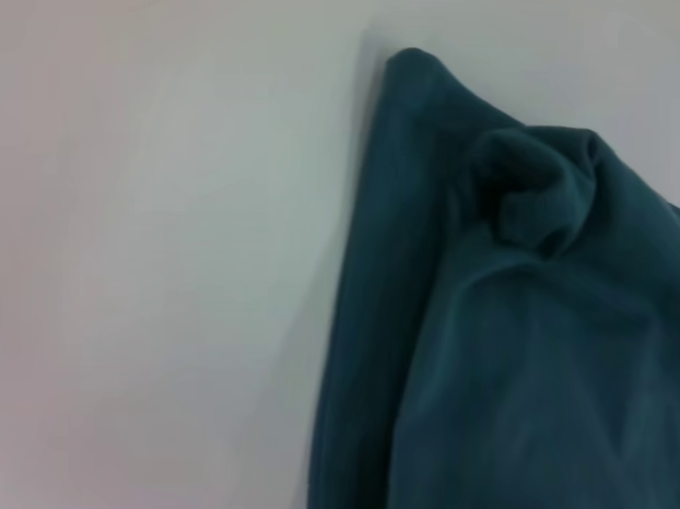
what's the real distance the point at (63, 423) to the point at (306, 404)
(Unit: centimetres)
about 6.7 centimetres

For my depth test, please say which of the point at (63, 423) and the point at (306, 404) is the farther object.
the point at (306, 404)

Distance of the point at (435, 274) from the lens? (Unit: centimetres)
about 23.1 centimetres

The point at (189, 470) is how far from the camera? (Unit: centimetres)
about 17.2 centimetres

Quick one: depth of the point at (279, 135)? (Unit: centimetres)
about 20.9 centimetres

